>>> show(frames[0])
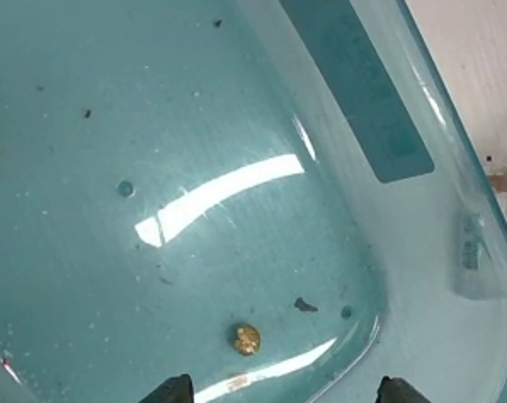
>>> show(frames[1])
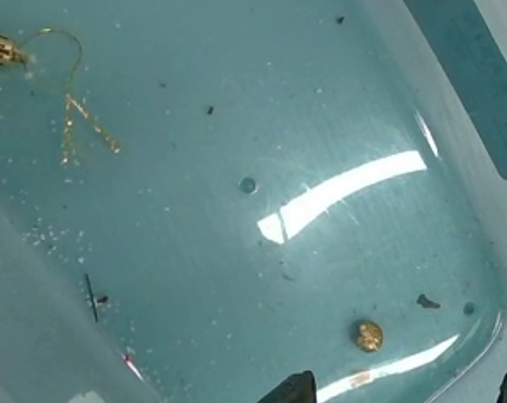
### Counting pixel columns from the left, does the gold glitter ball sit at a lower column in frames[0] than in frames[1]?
yes

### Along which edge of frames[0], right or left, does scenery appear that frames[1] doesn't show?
right

